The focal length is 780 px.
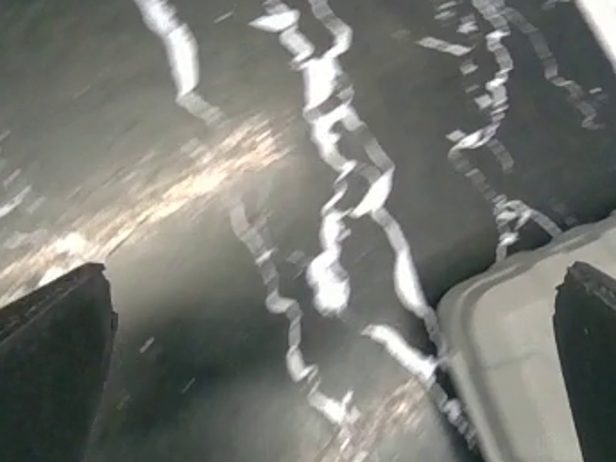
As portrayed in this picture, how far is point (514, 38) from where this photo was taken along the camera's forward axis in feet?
0.955

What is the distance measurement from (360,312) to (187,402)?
0.066 m

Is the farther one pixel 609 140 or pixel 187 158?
pixel 609 140

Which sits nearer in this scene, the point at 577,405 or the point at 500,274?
the point at 577,405

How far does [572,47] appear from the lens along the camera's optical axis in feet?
0.967

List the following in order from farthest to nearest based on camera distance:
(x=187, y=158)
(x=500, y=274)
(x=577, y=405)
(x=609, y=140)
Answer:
1. (x=609, y=140)
2. (x=187, y=158)
3. (x=500, y=274)
4. (x=577, y=405)

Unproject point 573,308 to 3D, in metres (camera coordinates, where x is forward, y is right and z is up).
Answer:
(0.139, 0.048, -0.014)

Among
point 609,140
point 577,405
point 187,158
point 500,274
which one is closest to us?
point 577,405

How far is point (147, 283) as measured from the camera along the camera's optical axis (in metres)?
0.265

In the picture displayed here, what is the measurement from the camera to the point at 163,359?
0.265m

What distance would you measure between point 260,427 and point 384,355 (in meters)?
0.049

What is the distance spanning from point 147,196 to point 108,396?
6.7 centimetres

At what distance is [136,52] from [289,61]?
5.3 centimetres

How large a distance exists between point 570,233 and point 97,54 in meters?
0.173

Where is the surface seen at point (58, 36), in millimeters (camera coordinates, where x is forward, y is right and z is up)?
(265, -85, 67)

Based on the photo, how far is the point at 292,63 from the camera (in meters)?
0.277

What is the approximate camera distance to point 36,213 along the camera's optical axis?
26.1cm

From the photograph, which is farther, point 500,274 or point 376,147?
point 376,147

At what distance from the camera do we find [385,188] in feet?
0.918

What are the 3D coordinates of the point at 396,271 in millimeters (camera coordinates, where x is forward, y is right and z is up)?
(279, 32, -14)

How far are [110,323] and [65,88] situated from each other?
0.139m

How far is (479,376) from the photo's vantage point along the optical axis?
0.787 feet

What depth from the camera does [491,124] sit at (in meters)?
0.288
